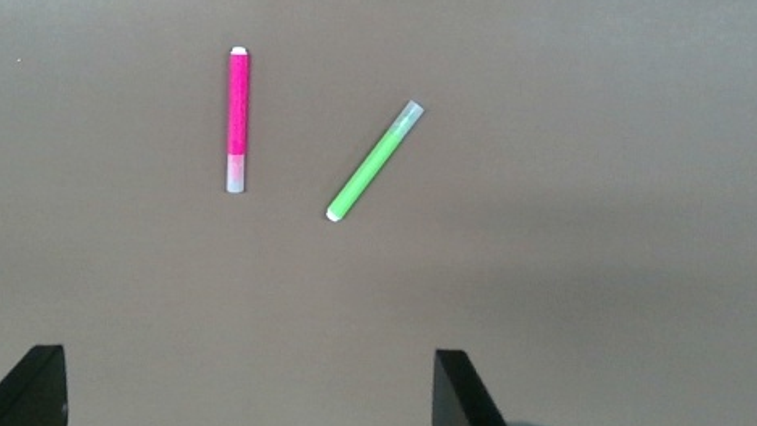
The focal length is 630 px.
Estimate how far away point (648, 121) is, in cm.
57.5
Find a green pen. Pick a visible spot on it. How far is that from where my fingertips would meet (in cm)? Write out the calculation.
Where the fingertips would meet: at (256, 365), depth ≈ 16.4 cm
Green pen: at (410, 115), depth ≈ 57.2 cm
Ahead = object depth - fingertip depth = 57.2 - 16.4 = 40.8 cm
Right of the fingertips ≈ 11.4 cm
Down from the fingertips ≈ -8.1 cm
Total distance = √(ahead² + right² + down²) = √(40.8² + 11.4² + (-8.1)²) = 43.1 cm
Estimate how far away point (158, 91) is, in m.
0.58
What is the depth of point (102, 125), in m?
0.59
